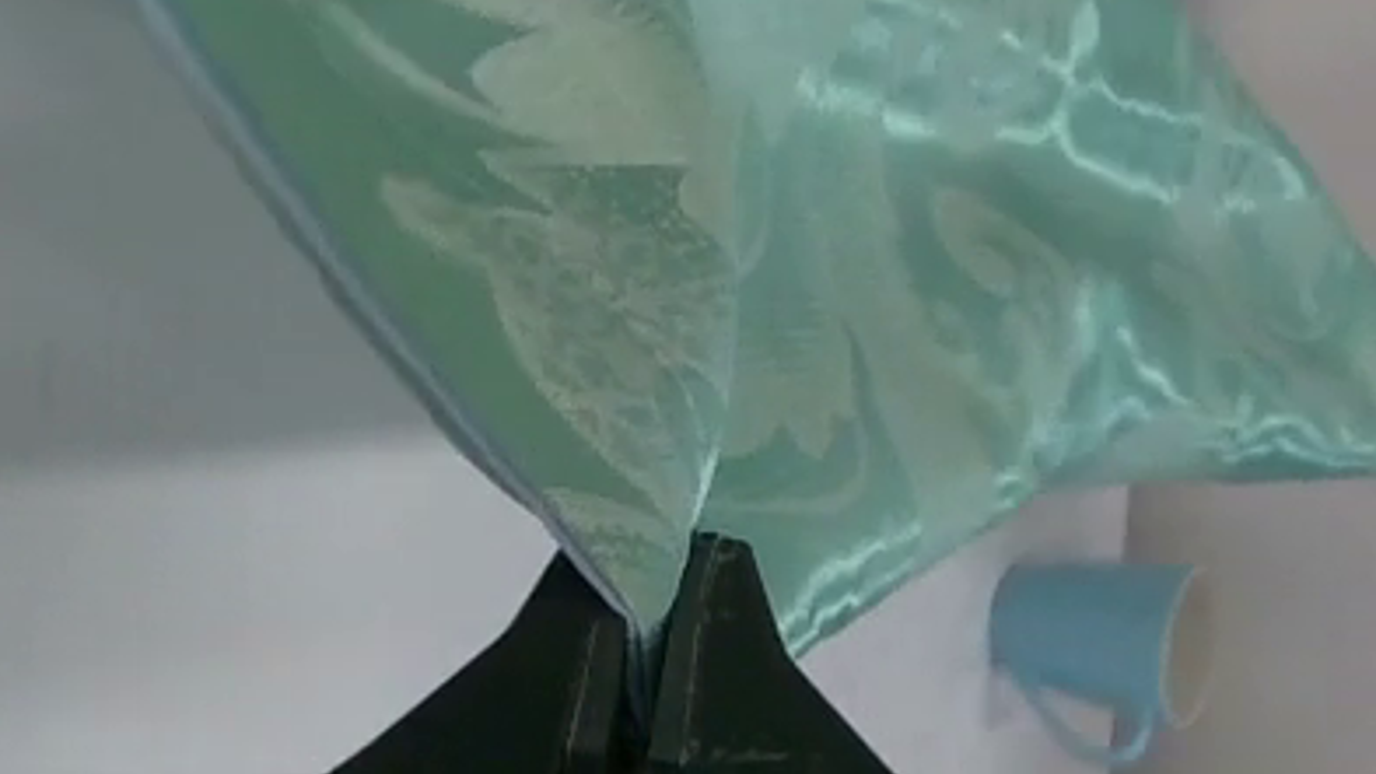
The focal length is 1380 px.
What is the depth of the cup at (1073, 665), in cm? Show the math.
Actual size ≈ 11.3 cm
Endpoints: (989, 665), (1195, 665)
Size in the image = 1195 - 989 = 206 px
Distance from the camera = focal length × actual size / size in the image = 1380 × 11.3 / 206 = 75.7 cm
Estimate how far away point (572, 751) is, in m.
0.09
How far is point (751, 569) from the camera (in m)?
0.13
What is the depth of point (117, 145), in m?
0.34
